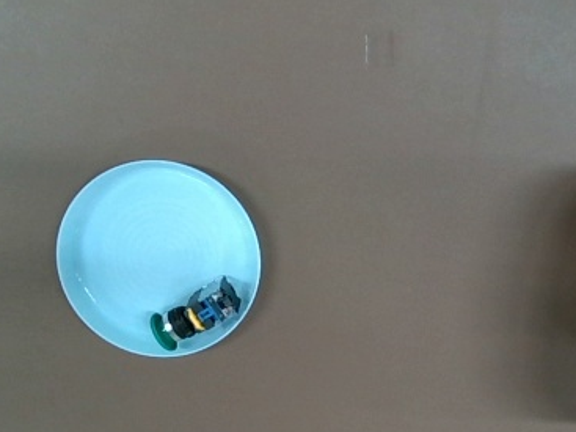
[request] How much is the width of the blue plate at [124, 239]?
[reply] about 7.4 inches
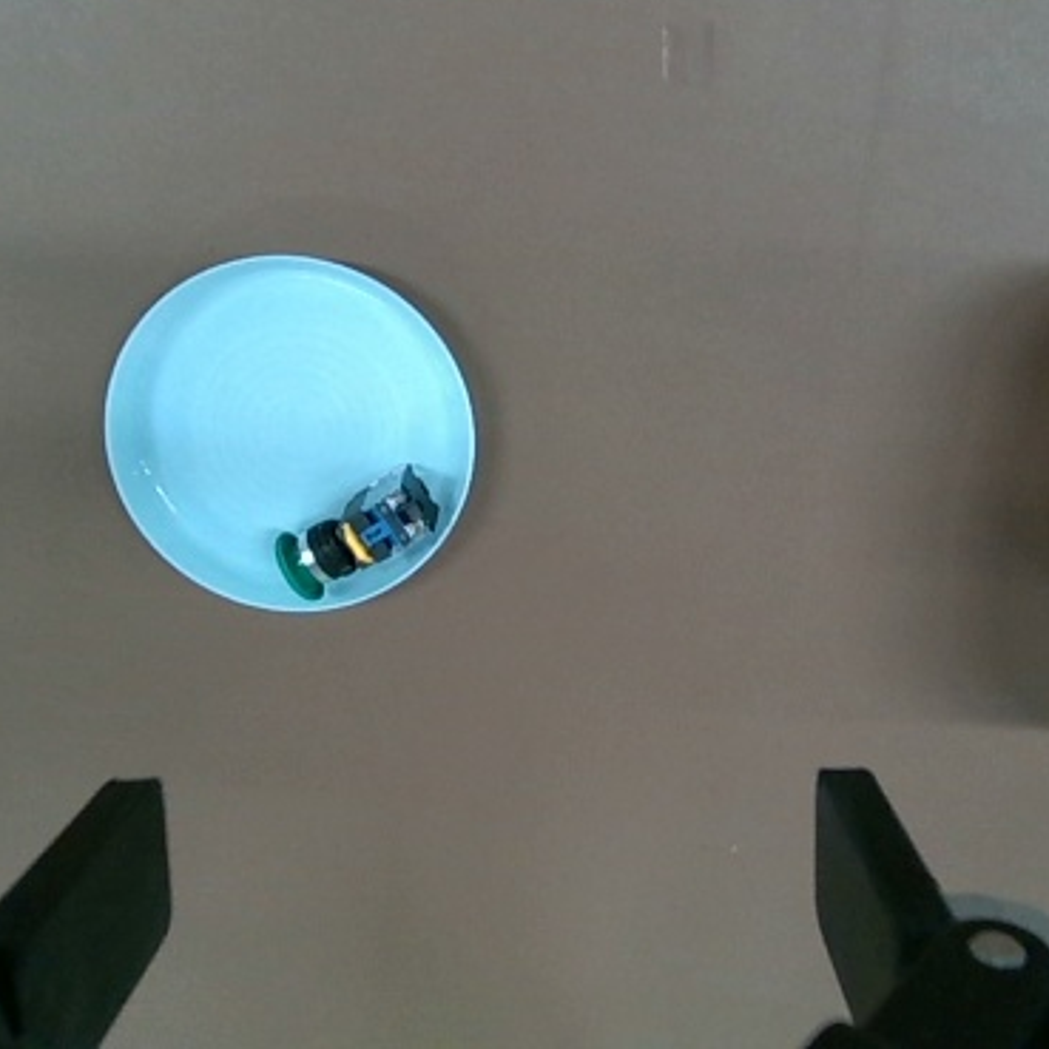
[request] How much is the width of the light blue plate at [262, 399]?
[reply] about 7.4 inches
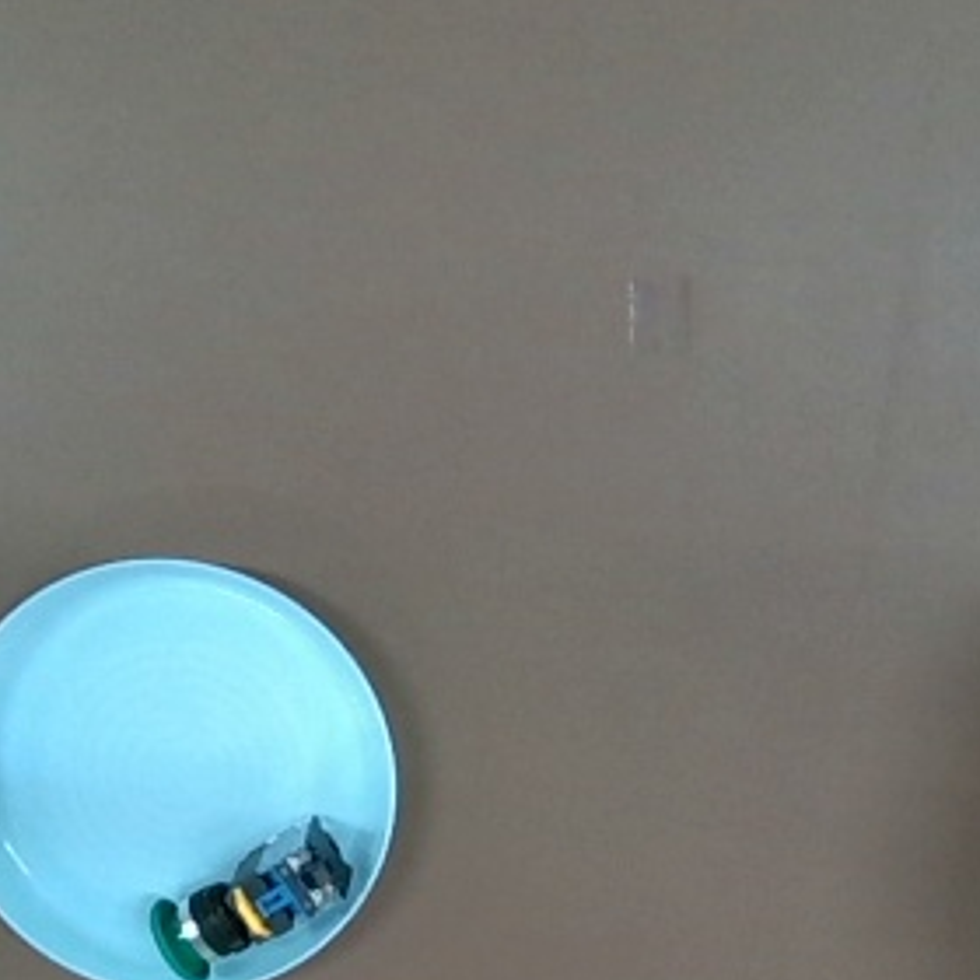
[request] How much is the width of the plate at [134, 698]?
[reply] about 7.4 inches
